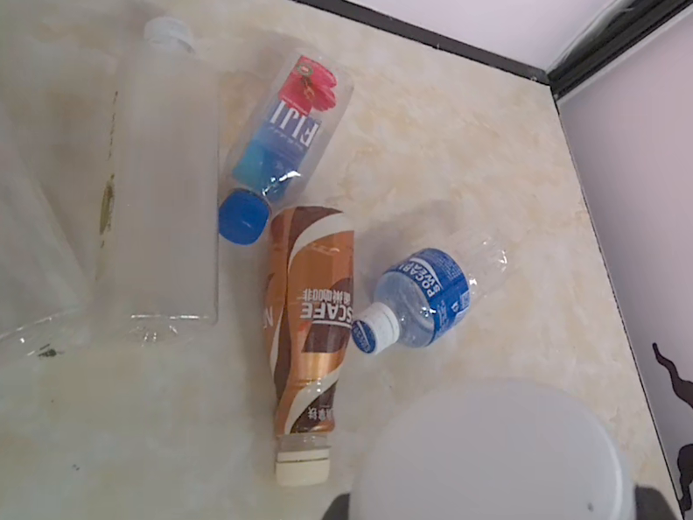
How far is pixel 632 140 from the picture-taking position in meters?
0.71

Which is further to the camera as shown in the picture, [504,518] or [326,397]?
[326,397]

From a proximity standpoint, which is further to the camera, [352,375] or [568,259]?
[568,259]

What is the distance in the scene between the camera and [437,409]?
0.09 metres

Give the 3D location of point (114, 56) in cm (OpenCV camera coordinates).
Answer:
(-15.5, -13.6, 45.1)

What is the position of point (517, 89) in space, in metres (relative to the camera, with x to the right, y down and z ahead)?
(0.221, -0.206, 0.711)

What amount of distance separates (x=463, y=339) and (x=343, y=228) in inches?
6.92

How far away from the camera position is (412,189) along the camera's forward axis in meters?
0.56

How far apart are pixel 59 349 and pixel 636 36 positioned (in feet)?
2.29

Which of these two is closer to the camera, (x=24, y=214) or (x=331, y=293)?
(x=24, y=214)

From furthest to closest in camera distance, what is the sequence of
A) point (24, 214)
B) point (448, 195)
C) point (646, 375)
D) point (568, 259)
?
point (646, 375) → point (568, 259) → point (448, 195) → point (24, 214)

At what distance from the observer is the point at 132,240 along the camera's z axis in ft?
1.19

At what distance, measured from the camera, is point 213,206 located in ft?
1.29

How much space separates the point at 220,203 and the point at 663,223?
538 mm

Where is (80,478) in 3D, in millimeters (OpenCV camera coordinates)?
(-131, 104, 363)

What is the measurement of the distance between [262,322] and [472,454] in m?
0.36

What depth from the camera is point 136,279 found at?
35.4 centimetres

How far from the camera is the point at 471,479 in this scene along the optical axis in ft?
0.27

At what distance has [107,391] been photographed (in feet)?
1.26

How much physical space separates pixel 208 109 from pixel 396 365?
228mm

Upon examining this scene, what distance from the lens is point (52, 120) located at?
0.42m

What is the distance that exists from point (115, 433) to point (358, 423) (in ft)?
0.51

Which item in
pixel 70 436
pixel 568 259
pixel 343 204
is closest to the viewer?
pixel 70 436
